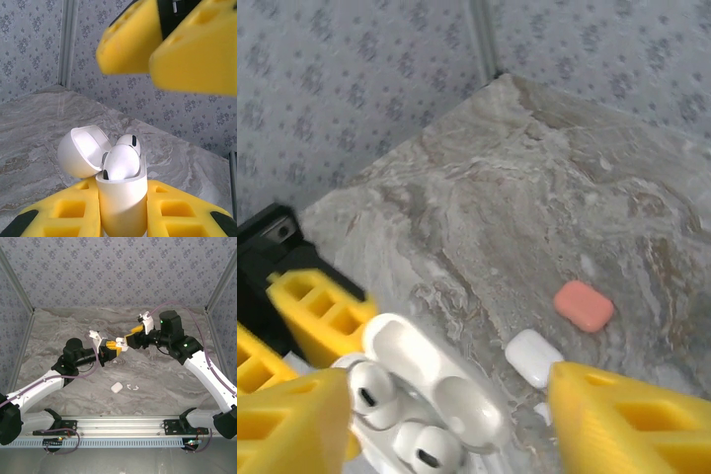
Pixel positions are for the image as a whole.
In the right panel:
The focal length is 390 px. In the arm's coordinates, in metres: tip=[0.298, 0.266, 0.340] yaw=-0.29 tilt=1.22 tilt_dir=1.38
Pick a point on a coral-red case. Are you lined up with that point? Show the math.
Coral-red case: pixel (583, 305)
Where the gripper would land if lowered vertically: (487, 436)
Gap right in the image ≈ 0.073 m
Gap up in the image ≈ 0.189 m
Image right, in the arm's axes = (cos(yaw), sin(yaw)) = (cos(-0.29), sin(-0.29)) = (0.958, -0.286)
Image up, in the arm's axes = (-sin(yaw), cos(yaw)) = (0.286, 0.958)
Move = gap right · image right + gap up · image up = 0.073 · (0.958, -0.286) + 0.189 · (0.286, 0.958) = (0.124, 0.160) m
Target = tip + move = (0.298, 0.266) + (0.124, 0.160) = (0.422, 0.426) m
Distance to move = √(0.124² + 0.160²) = 0.202 m
Lined up (within 0.02 m)? 0.202 ≥ 0.02, so no
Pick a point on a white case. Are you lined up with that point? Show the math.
White case: pixel (534, 358)
Where the gripper would land if lowered vertically: (487, 436)
Gap right in the image ≈ 0.011 m
Gap up in the image ≈ 0.139 m
Image right, in the arm's axes = (cos(yaw), sin(yaw)) = (cos(-0.29), sin(-0.29)) = (0.958, -0.286)
Image up, in the arm's axes = (-sin(yaw), cos(yaw)) = (0.286, 0.958)
Move = gap right · image right + gap up · image up = 0.011 · (0.958, -0.286) + 0.139 · (0.286, 0.958) = (0.050, 0.130) m
Target = tip + move = (0.298, 0.266) + (0.050, 0.130) = (0.348, 0.396) m
Distance to move = √(0.050² + 0.130²) = 0.139 m
Lined up (within 0.02 m)? 0.139 ≥ 0.02, so no
